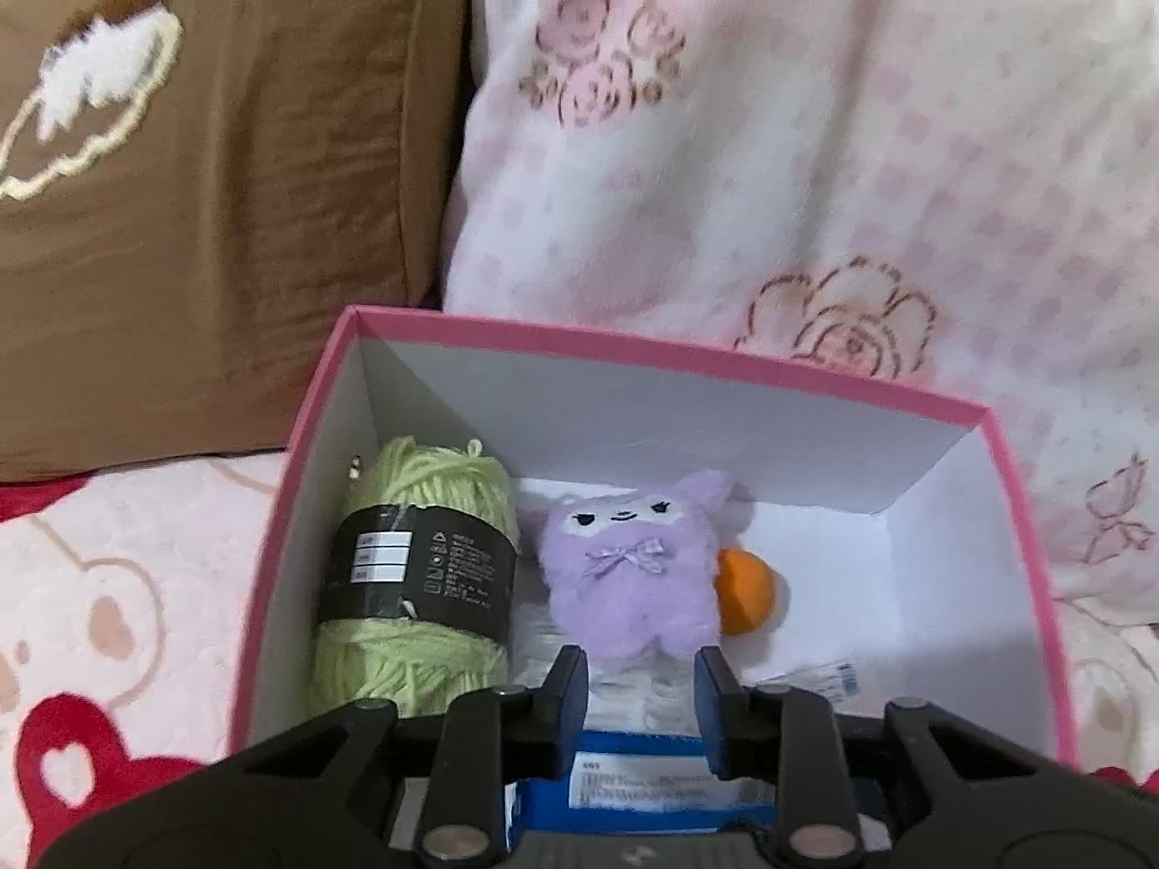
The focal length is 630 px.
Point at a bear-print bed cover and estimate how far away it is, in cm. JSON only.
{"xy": [105, 590], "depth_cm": 22.4}
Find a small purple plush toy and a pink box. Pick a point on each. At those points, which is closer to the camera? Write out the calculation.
Small purple plush toy: pixel (630, 563), depth ≈ 23.3 cm
Pink box: pixel (880, 495), depth ≈ 32.7 cm
Compare the depths: 23.3 < 32.7
Answer: small purple plush toy
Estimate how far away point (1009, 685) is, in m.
0.226
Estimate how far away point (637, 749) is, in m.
0.208
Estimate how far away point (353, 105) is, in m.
0.198
